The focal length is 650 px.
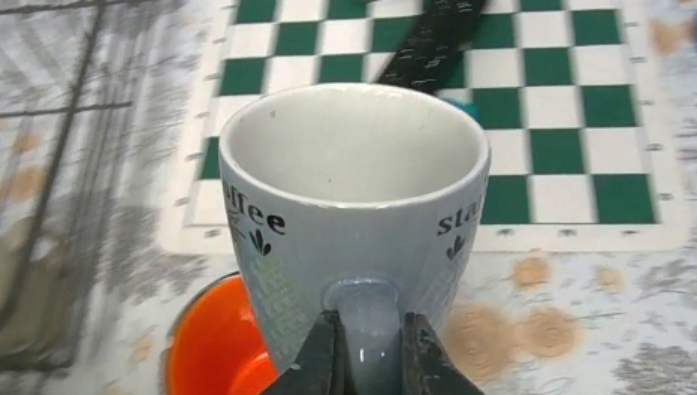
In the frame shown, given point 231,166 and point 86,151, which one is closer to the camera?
point 231,166

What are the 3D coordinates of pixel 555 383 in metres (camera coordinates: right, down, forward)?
(0.113, 0.101, 0.339)

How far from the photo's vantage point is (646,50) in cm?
45.6

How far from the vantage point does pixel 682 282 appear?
1.182 feet

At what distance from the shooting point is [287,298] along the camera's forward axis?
15.8 centimetres

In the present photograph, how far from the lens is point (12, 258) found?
352 mm

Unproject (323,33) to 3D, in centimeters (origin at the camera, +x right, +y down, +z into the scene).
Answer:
(-1.8, -12.5, 51.0)

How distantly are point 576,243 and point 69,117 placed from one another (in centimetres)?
32.6

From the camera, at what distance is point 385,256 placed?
0.478 ft

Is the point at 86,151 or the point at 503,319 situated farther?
the point at 86,151

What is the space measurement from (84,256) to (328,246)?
333 millimetres

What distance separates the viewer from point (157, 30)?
54.1 cm

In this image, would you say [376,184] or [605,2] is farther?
[605,2]

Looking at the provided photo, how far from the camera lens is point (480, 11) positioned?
0.47 metres

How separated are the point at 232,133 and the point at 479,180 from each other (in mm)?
62

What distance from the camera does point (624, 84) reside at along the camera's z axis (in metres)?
0.44

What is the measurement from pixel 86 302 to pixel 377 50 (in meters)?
0.27
